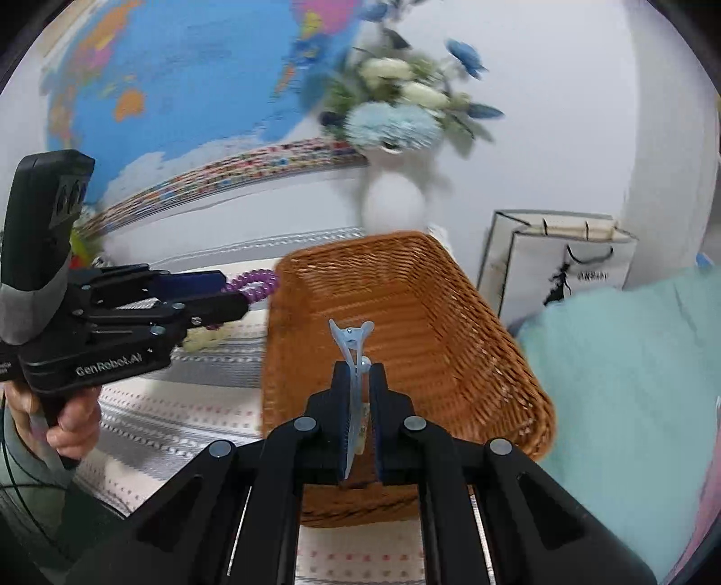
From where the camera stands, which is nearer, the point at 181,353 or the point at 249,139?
the point at 181,353

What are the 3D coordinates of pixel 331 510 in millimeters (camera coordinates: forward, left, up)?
(116, 15, -113)

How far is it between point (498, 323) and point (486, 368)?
39 mm

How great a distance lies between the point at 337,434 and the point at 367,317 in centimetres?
22.6

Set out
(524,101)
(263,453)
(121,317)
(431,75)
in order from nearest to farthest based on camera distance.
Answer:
(263,453)
(121,317)
(431,75)
(524,101)

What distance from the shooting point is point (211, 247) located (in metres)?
0.509

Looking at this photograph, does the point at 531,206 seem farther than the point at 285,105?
Yes

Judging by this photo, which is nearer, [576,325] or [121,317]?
[121,317]

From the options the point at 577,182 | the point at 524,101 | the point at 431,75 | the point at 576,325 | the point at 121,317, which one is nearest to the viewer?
the point at 121,317

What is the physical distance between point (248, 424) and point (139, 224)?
1.784 feet

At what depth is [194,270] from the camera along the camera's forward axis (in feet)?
1.525

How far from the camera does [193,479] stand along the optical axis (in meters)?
0.049

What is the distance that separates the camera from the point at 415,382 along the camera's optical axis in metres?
0.235

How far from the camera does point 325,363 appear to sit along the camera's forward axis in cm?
26.2

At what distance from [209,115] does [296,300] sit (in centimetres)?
37.0

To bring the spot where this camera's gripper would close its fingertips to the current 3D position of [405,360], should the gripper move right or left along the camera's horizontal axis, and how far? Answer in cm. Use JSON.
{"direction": "right", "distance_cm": 4.2}

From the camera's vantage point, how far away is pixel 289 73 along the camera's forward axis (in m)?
0.310

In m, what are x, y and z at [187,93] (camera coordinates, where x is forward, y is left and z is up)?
(0.308, 0.299, 0.357)

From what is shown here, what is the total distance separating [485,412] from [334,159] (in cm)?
41.1

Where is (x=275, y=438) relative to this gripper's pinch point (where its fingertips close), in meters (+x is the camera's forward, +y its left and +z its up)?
(-0.058, 0.026, -0.004)

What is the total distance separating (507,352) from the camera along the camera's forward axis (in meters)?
0.187

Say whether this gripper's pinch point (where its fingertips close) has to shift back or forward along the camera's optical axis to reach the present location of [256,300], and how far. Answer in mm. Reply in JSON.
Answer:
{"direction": "forward", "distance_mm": 43}

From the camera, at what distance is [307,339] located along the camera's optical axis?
0.278 metres

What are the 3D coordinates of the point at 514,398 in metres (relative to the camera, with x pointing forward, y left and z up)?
(0.169, -0.113, -0.072)

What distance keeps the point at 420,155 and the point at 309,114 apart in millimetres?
189

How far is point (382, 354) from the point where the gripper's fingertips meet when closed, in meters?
0.135

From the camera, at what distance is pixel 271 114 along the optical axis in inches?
13.96
